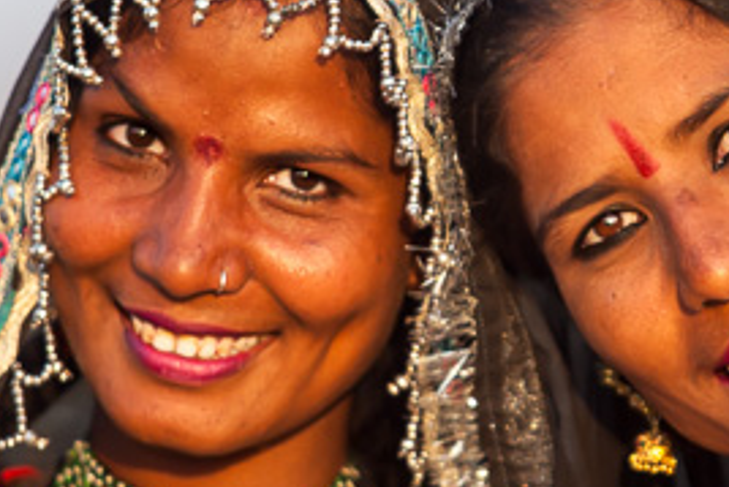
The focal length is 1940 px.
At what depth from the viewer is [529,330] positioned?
10.5ft

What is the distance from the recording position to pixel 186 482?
3.24 metres

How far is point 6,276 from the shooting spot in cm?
310

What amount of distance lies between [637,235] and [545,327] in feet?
1.75

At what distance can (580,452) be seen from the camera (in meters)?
3.21

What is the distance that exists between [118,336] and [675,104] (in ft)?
3.15

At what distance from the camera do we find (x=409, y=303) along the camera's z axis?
3179mm

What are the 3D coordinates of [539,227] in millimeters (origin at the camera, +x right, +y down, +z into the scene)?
(254, -24, 2817)

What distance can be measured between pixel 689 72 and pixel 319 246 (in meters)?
0.62

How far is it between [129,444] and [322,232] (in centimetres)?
61

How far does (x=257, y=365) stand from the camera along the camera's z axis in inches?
117

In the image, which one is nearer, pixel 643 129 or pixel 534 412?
pixel 643 129

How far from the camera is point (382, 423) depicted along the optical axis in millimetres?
3381

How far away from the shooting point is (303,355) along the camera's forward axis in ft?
9.83

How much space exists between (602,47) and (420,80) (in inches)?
13.6

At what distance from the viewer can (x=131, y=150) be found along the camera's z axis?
3.04 metres

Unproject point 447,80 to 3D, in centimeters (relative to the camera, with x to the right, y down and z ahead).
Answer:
(13, -25, 297)

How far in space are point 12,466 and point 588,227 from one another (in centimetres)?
143

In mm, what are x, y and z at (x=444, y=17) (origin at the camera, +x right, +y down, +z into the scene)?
(124, -351, 3020)
